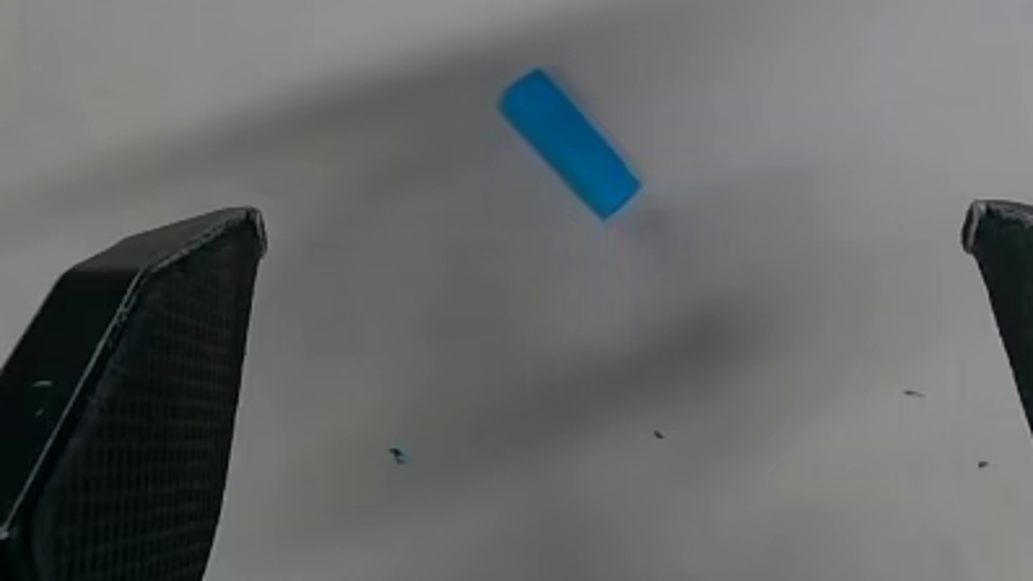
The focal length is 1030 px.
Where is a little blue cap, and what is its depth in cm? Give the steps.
Pixel: (535, 105)
Endpoints: (514, 82), (625, 202)
Apparent span = √((625 - 514)² + (202 - 82)²) = 163 px
True span ≈ 3.6 cm
Depth = focal length · true span / apparent span = 1030 · 3.6 / 163 = 22.7 cm
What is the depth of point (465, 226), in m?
0.20
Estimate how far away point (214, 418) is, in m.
0.09
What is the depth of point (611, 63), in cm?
23.6
